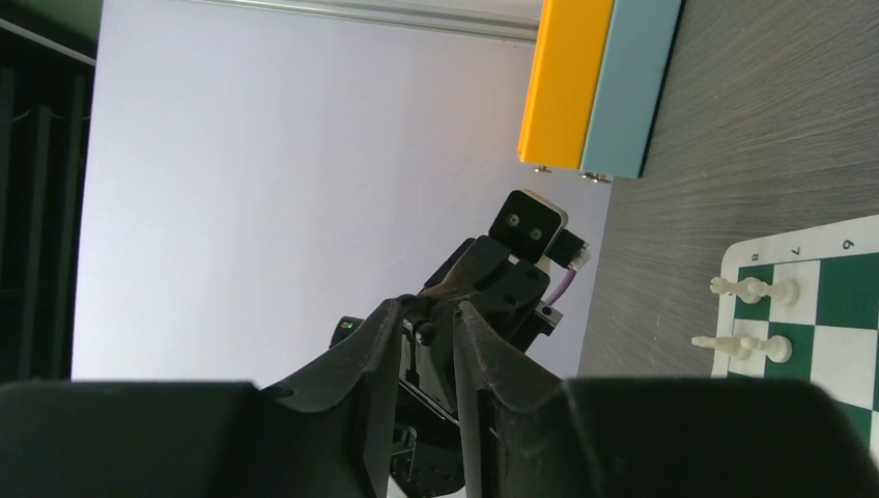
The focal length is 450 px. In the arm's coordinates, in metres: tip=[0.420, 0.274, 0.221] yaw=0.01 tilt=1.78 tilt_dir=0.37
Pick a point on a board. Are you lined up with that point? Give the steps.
Board: at (825, 256)
Where the gripper would land if lowered straight down: right of the image
Offset right in the image ≈ 0.096 m (measured parallel to the ground, though from here the point appears left of the landing spot)
Offset up in the image ≈ 0.083 m
Image right, in the arm's axes = (cos(yaw), sin(yaw)) = (cos(0.01), sin(0.01)) = (1.000, 0.010)
Image up, in the arm's axes = (-sin(yaw), cos(yaw)) = (-0.010, 1.000)
Move = offset right * image right + offset up * image up = 0.096 * (1.000, 0.010) + 0.083 * (-0.010, 1.000) = (0.095, 0.084) m
Target = tip + move = (0.420, 0.274) + (0.095, 0.084) = (0.515, 0.358) m
Length of the move = sqrt(0.095^2 + 0.084^2) = 0.127 m
Lined up (within 0.02 m)? 0.127 >= 0.02, so no
